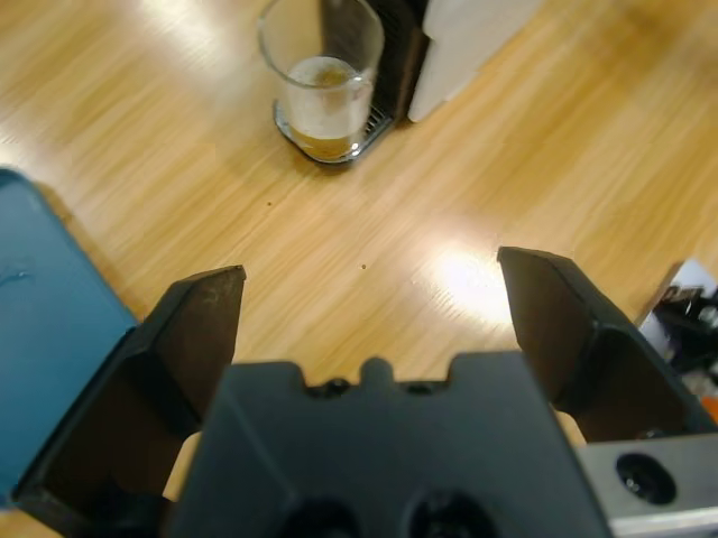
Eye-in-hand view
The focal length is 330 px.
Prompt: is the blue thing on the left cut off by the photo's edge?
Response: Yes, it runs out of frame on the left.

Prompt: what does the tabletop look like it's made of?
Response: wood, or a wood-look laminate

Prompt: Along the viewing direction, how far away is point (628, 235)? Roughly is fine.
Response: Around 31 cm

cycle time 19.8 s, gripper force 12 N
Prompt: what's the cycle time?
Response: The cycle time is 19.8 s.

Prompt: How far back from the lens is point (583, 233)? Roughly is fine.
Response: Around 31 cm

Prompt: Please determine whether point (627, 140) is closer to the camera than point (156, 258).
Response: No

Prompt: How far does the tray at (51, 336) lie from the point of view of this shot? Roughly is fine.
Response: Around 26 cm

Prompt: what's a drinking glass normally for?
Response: holding drinks

